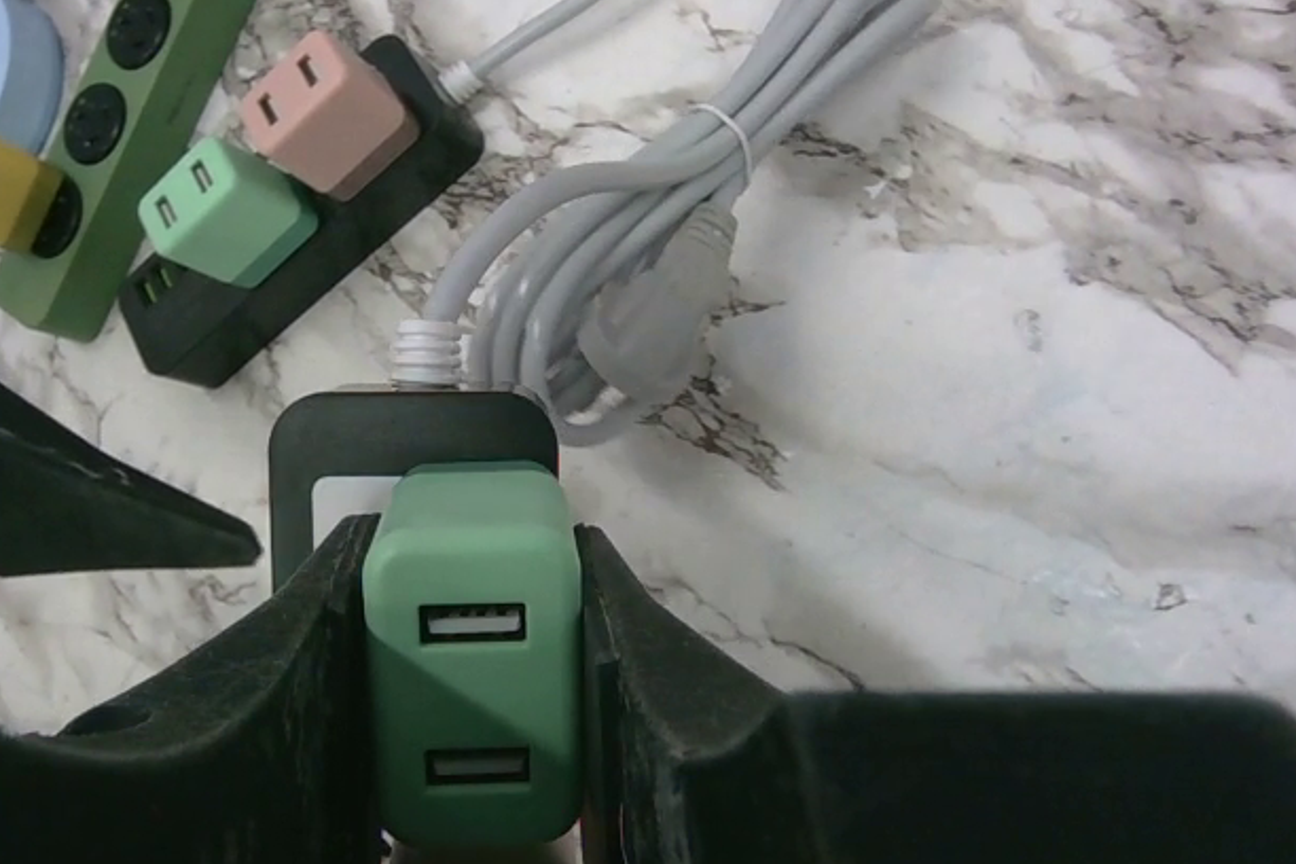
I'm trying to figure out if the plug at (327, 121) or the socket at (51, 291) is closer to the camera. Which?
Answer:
plug
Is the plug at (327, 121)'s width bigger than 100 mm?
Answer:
No
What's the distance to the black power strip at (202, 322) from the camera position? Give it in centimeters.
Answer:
35.3
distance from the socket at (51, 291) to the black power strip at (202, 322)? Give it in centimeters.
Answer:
9.3
